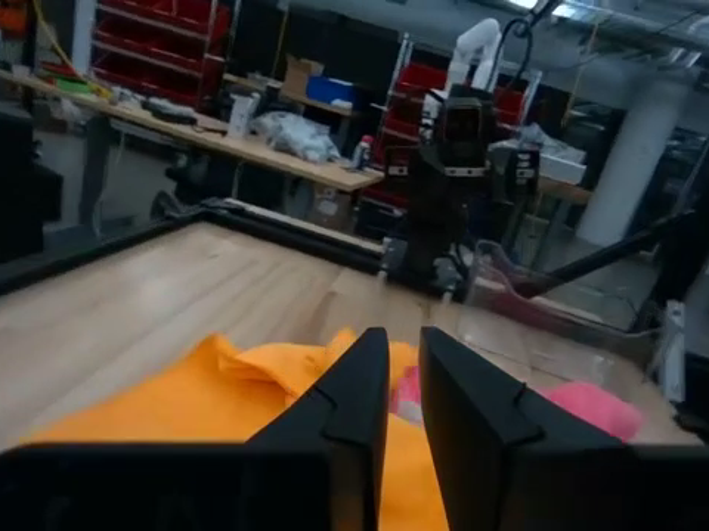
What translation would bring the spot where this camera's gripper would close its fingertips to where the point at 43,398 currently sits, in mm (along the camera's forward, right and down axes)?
(213, -221, 70)

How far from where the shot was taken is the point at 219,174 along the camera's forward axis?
2.737 m

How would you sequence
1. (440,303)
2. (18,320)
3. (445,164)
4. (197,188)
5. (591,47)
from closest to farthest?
(18,320) < (445,164) < (440,303) < (197,188) < (591,47)

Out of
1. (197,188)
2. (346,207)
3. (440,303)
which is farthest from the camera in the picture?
(346,207)

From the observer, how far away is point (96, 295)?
1.515 feet

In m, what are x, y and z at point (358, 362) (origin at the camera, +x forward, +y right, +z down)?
(0.084, 0.001, 0.017)

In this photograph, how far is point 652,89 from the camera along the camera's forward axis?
4.408 m

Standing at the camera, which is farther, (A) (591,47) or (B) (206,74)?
(A) (591,47)

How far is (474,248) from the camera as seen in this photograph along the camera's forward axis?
2.553 feet

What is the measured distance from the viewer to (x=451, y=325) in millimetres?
664

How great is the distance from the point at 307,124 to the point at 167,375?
2613 mm

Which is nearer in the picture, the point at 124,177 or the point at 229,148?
the point at 229,148

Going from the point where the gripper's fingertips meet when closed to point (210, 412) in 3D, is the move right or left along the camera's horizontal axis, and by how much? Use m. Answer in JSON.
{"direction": "left", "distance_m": 0.118}

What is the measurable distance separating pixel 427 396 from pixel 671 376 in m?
0.695

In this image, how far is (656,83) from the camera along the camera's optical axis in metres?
4.406

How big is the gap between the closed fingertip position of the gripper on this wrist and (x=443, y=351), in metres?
0.021

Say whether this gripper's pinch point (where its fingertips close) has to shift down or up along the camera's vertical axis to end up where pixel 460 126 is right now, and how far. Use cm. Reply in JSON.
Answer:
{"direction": "up", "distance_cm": 18.7}

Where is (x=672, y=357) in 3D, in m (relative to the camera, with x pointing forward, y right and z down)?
(0.646, 0.442, 0.128)

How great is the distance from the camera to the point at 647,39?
4401mm

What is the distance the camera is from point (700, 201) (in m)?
0.678

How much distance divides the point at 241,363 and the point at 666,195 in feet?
16.686

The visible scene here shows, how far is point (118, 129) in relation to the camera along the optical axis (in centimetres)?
274.0

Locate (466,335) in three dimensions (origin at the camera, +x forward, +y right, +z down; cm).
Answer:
(63.9, 15.0, 9.4)

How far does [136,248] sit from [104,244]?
46 millimetres

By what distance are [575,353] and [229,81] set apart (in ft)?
13.148

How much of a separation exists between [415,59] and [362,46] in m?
0.510

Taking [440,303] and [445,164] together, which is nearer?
[445,164]
